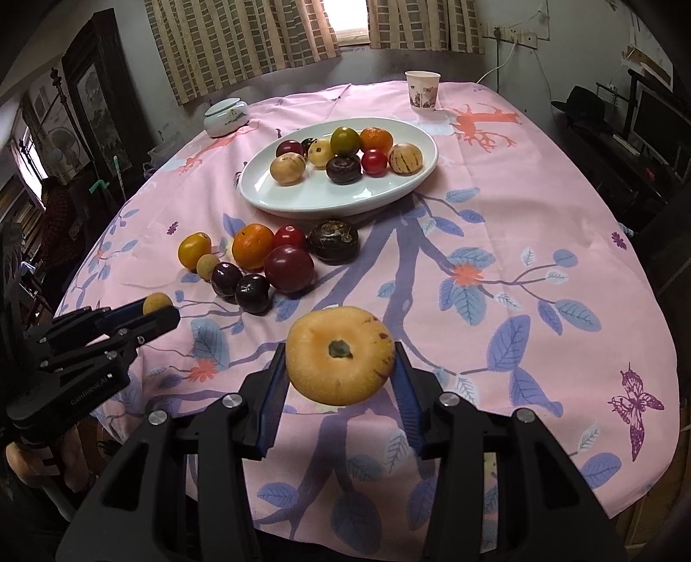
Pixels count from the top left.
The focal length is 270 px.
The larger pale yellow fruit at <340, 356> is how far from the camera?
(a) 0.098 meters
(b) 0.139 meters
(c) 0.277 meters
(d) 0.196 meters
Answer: (a) 0.098 meters
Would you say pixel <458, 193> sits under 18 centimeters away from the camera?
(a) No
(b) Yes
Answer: (a) No
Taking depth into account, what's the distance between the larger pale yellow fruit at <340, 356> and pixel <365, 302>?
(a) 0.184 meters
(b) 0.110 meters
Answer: (b) 0.110 meters
